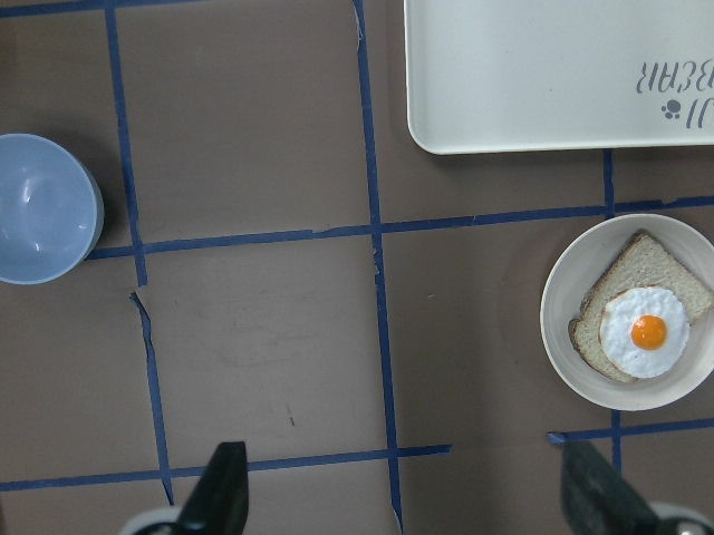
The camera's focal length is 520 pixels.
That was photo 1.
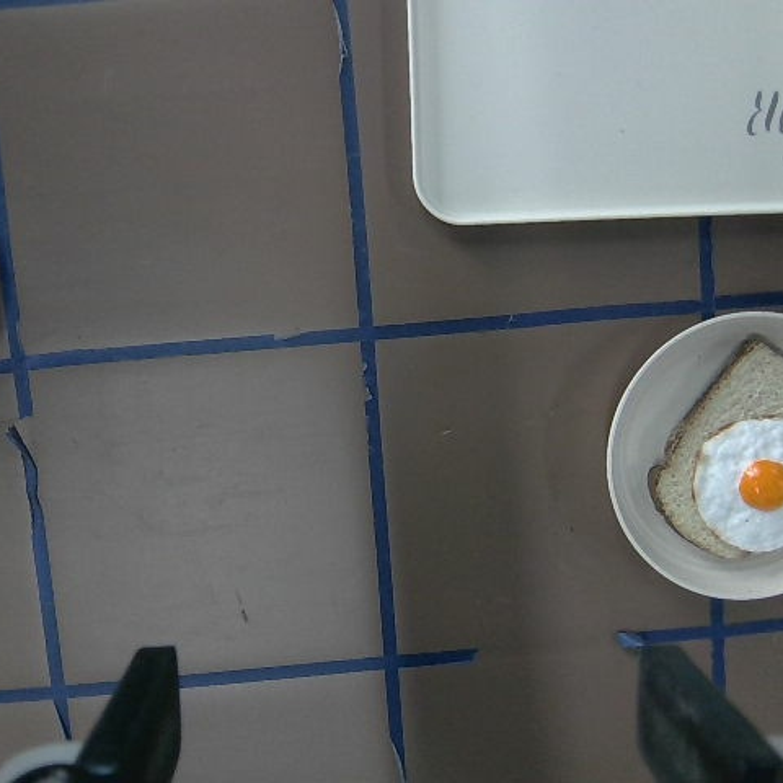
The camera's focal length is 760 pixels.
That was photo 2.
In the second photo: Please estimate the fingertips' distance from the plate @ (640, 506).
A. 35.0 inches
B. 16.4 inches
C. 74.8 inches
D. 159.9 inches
B
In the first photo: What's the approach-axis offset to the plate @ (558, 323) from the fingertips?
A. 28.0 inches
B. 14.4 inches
B
